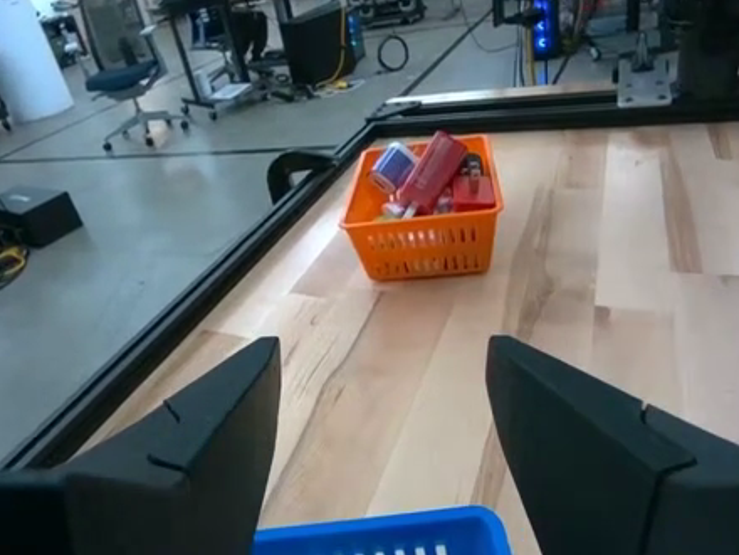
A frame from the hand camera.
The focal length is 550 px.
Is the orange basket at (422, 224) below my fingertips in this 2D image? no
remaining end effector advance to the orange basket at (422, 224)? 265 millimeters
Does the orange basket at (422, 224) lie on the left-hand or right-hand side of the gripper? right
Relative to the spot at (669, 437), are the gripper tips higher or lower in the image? higher
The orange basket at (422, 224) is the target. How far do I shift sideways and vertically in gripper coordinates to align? right by 47 millimeters, then down by 49 millimeters
